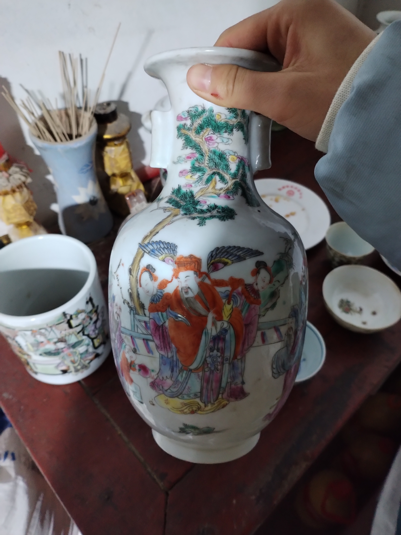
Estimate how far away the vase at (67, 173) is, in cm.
65.3
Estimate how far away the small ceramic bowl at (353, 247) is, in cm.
66.2
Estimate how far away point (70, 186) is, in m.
0.605
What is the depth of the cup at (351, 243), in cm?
66.2
